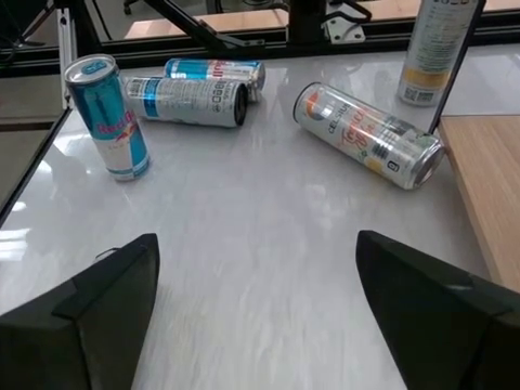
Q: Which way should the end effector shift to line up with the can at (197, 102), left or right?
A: left
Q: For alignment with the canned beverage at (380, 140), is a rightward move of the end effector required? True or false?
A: True
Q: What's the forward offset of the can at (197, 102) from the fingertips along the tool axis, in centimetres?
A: 34.5
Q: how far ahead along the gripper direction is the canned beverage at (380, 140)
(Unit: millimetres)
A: 243
